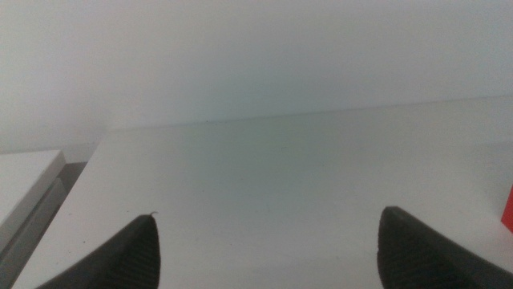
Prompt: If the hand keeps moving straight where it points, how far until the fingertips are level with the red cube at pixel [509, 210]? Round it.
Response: 9 inches.

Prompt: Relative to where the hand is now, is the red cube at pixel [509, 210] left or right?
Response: Right.

